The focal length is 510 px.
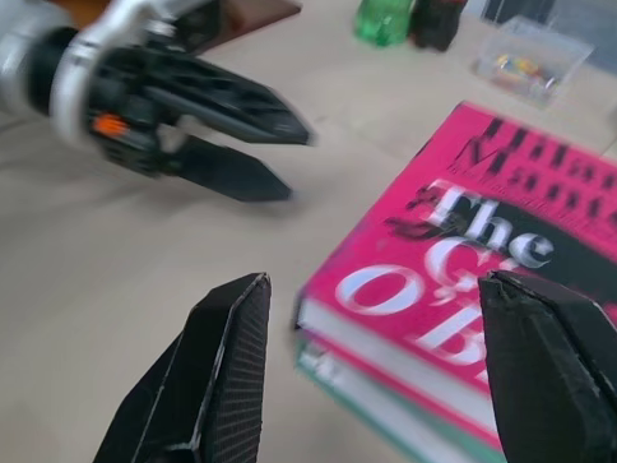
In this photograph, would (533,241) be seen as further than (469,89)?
No

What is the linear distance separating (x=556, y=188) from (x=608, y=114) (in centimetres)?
31.0

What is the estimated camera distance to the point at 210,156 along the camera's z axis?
0.306 metres

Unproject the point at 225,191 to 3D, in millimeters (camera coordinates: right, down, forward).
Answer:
(-50, -23, 302)

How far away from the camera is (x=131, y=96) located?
254mm

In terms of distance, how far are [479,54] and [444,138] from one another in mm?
308

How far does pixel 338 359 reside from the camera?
24.4 centimetres

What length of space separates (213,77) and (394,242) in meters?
0.123

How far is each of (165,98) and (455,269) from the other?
6.55 inches

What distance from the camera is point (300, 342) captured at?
271mm

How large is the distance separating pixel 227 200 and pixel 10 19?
0.493 feet

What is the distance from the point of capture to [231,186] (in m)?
0.302

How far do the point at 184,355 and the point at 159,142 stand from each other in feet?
0.702

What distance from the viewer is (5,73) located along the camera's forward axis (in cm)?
25.5

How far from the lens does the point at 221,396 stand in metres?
0.065

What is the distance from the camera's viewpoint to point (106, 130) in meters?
0.255

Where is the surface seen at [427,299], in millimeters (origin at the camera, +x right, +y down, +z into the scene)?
(55, 31, 231)

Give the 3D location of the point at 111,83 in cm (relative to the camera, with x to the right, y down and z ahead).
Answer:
(-9.7, -7.3, 25.1)

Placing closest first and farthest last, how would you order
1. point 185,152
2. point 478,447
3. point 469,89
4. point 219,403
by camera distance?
1. point 219,403
2. point 478,447
3. point 185,152
4. point 469,89

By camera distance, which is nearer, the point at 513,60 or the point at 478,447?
the point at 478,447

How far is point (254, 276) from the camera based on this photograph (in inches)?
3.60

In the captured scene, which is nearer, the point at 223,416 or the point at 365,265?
the point at 223,416

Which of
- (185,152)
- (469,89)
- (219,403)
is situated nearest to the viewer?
(219,403)
